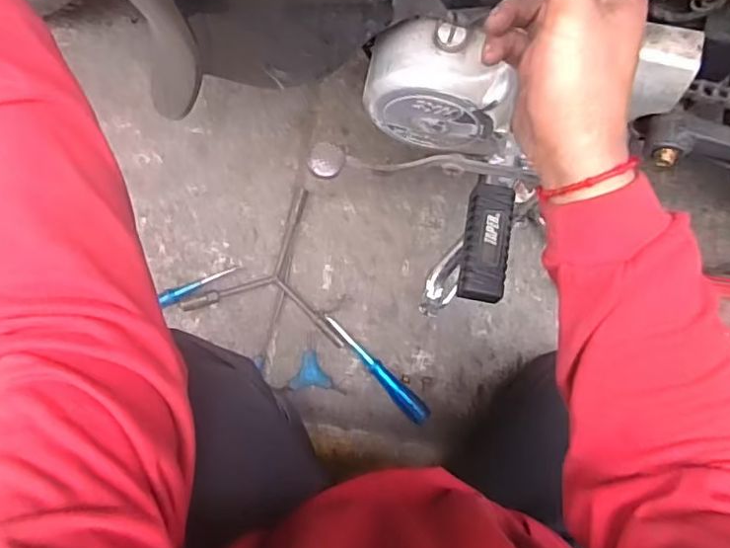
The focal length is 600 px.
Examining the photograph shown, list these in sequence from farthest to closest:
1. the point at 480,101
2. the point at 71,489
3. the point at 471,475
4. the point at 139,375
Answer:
the point at 471,475 > the point at 480,101 > the point at 139,375 > the point at 71,489

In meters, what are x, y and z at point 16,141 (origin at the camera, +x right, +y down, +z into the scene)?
(-0.185, -0.070, 0.312)

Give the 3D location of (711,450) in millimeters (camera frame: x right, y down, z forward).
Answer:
(189, 97, 333)

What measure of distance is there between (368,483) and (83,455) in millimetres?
310

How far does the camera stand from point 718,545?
0.992ft

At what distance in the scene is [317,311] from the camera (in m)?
0.832

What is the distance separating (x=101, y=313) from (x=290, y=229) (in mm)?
527

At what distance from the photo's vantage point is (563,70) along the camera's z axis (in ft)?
1.036

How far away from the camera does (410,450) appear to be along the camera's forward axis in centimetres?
80.8

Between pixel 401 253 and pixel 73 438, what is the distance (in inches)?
24.65

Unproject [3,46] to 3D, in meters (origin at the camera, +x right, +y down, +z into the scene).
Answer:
(-0.186, -0.117, 0.305)

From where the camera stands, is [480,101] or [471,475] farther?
[471,475]

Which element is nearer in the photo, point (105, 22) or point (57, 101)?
point (57, 101)

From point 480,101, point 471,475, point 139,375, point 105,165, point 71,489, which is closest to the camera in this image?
point 71,489

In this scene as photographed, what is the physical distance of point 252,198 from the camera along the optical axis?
2.792ft

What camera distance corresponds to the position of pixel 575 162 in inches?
12.87

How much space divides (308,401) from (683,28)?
589 millimetres

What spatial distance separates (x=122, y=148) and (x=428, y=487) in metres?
0.616

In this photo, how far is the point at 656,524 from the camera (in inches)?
13.19

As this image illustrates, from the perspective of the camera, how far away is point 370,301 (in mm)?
845

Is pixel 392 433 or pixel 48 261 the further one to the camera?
pixel 392 433

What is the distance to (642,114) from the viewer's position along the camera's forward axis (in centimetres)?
54.1

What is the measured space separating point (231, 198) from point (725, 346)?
653 millimetres
